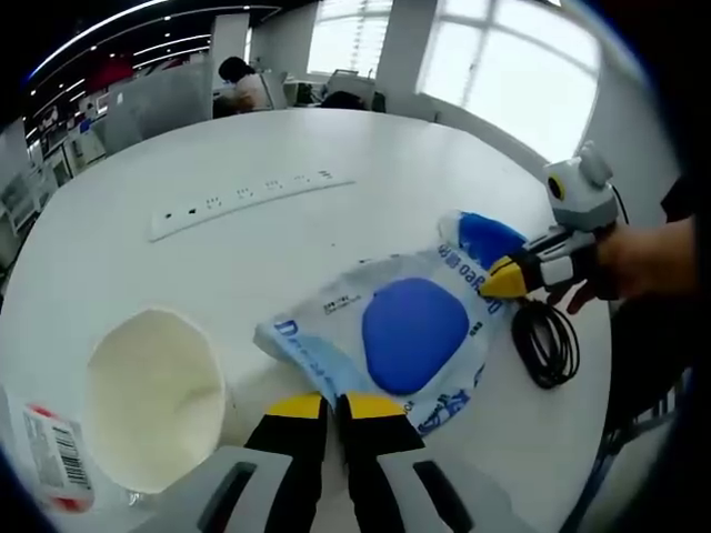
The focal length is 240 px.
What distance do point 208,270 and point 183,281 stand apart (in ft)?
0.088

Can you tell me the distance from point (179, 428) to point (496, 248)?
1.173ft

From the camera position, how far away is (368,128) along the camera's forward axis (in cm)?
54.8

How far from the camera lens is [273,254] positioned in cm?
21.5

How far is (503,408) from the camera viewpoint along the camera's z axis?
146 mm

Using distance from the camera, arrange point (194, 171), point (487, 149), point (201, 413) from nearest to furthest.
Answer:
point (201, 413) < point (194, 171) < point (487, 149)

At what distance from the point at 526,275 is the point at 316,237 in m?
0.210

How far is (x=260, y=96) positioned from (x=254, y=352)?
1.941m

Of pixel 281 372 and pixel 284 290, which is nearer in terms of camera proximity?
pixel 281 372

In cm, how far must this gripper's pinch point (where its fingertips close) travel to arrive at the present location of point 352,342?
3.1

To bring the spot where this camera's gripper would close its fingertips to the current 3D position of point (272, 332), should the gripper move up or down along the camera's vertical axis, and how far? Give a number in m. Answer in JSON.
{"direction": "up", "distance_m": 0.022}

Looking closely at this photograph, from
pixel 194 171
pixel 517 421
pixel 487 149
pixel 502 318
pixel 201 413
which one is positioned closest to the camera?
pixel 201 413

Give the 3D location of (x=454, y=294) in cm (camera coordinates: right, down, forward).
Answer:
(9.8, 1.4, 20.1)

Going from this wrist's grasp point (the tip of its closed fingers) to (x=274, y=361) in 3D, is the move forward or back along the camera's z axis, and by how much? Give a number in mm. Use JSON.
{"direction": "forward", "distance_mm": 29}

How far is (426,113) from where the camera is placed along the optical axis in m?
1.936

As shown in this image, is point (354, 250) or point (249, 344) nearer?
point (249, 344)

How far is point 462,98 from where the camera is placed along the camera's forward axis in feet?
5.221

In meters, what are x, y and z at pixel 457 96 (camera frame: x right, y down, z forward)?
(1.089, -1.827, 1.621)

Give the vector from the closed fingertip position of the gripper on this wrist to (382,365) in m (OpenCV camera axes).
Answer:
(0.025, 0.007, 0.023)

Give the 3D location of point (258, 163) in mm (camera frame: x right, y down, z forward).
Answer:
(-146, -189, 333)

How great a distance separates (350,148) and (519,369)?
0.454 meters

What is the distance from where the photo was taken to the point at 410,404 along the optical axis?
0.137 m

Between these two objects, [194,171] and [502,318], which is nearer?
[502,318]

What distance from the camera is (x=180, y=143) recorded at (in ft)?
1.320

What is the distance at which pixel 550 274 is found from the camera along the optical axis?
0.512ft

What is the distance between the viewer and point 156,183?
0.921 feet

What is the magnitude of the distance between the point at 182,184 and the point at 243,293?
9.92 inches
